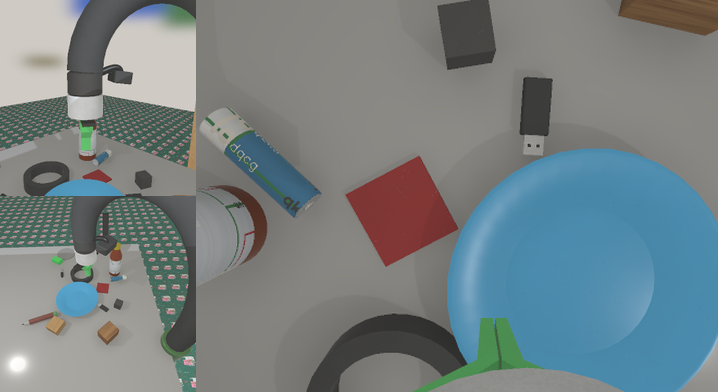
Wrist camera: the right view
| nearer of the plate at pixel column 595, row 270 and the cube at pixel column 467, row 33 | cube |
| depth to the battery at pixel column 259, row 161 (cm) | 21.4 |
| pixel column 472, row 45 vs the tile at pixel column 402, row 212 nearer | pixel column 472, row 45 |
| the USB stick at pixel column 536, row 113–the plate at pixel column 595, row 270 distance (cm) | 10.4 |
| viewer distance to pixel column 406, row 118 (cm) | 23.1 |
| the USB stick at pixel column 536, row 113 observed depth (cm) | 22.2 |
